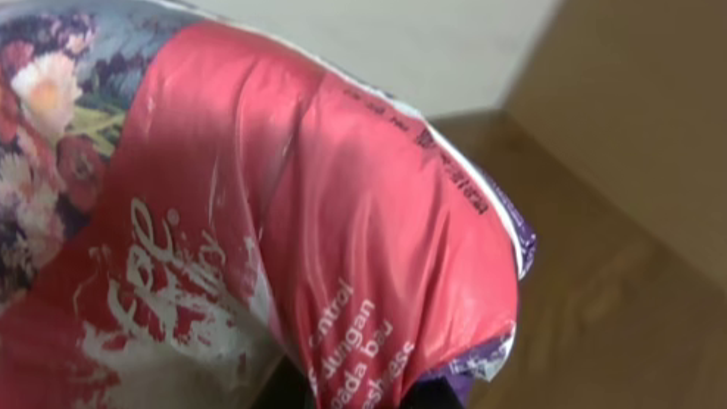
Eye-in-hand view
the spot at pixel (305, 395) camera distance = 7 cm.
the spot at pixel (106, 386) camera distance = 9 cm.
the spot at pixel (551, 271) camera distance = 57 cm.
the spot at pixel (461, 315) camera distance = 7 cm.
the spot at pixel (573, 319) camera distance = 52 cm.
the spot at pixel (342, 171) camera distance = 7 cm.
